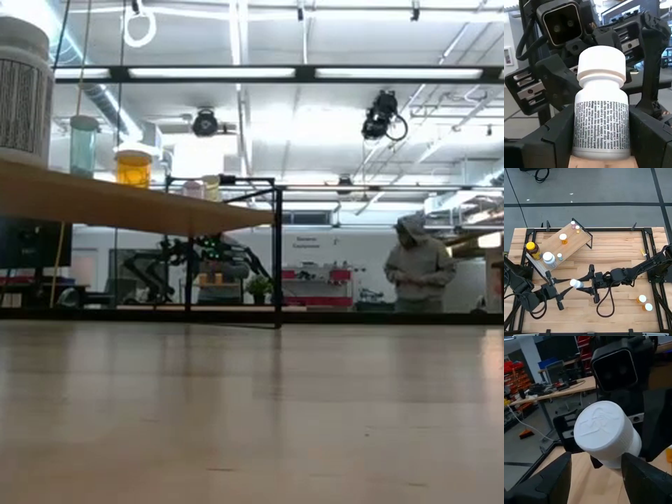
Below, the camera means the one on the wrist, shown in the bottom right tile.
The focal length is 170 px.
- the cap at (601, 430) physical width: 4 cm
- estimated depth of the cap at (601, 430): 10 cm
